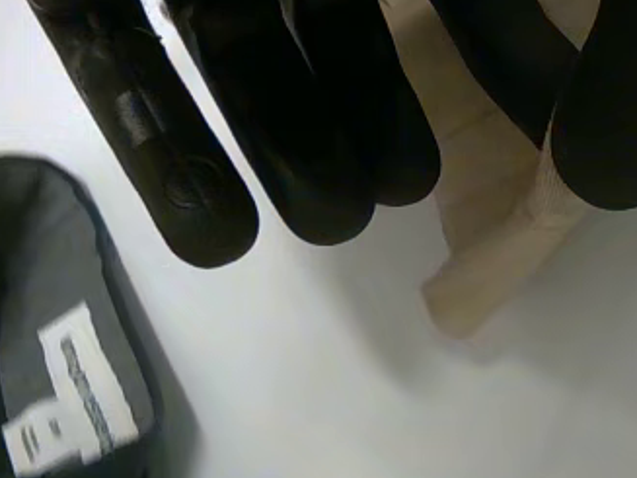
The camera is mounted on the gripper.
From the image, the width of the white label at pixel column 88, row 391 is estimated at 17 mm.
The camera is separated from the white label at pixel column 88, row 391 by 208 mm.
